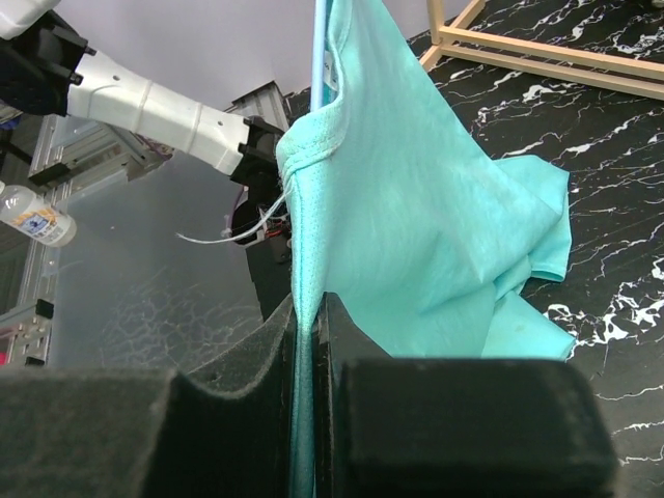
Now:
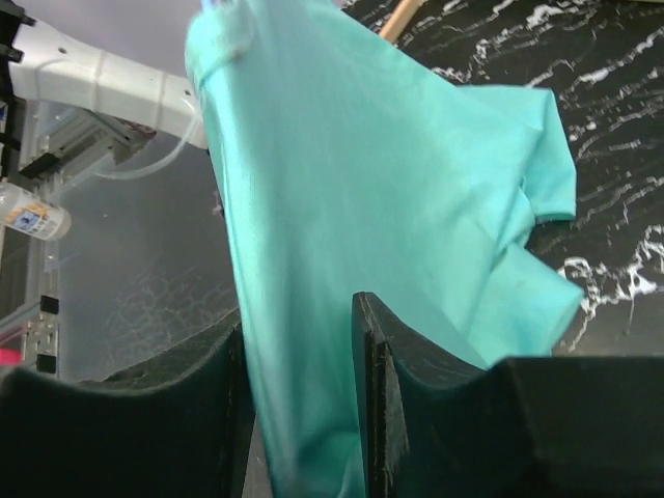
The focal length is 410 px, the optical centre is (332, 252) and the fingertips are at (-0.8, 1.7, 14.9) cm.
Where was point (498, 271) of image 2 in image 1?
[498, 315]
